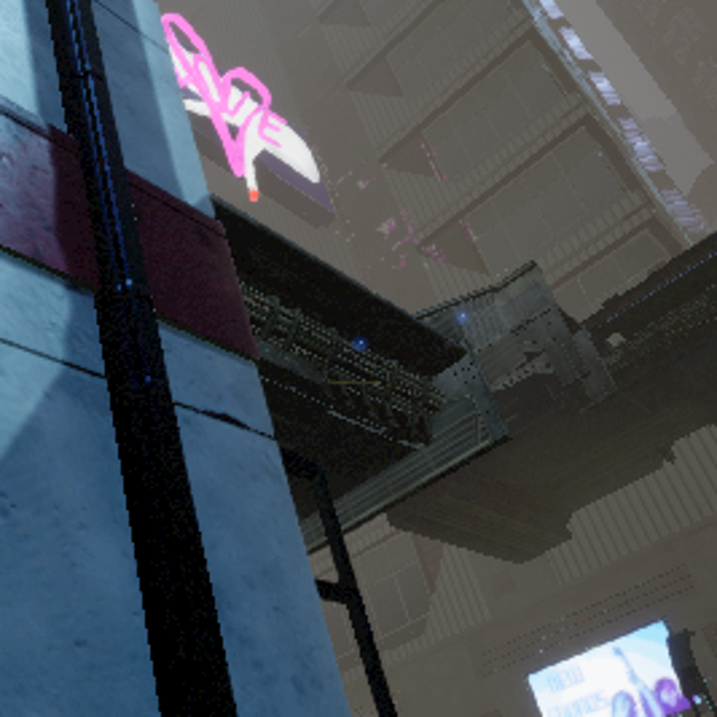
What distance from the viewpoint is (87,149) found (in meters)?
4.63

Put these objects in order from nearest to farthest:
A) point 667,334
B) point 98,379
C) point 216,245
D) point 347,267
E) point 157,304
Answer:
point 98,379 < point 157,304 < point 216,245 < point 667,334 < point 347,267

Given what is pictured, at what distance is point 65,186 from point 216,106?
36974mm

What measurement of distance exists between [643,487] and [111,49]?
28.7 m

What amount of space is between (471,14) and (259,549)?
44539 millimetres

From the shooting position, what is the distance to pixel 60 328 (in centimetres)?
368

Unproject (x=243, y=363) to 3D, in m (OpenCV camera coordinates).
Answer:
(-0.67, 0.04, 4.76)

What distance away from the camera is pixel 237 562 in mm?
3734

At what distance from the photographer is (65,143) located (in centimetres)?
453

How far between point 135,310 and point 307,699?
1932mm

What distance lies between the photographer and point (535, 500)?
2117 cm

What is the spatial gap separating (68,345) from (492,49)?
4147 centimetres

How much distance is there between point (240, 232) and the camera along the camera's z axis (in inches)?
316

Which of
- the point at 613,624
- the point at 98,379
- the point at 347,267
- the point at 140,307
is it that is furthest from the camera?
the point at 347,267

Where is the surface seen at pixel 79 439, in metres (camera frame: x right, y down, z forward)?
(-1.15, 0.33, 3.38)

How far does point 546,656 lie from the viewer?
31.0 meters

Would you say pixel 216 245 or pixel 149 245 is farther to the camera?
pixel 216 245

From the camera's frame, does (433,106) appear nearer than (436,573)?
No

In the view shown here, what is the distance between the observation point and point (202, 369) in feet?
14.4

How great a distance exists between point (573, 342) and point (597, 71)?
67480mm

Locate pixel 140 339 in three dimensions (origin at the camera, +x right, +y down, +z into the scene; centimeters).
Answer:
(-102, -8, 389)

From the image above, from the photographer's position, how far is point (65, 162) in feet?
14.5

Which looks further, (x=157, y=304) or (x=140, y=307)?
(x=157, y=304)
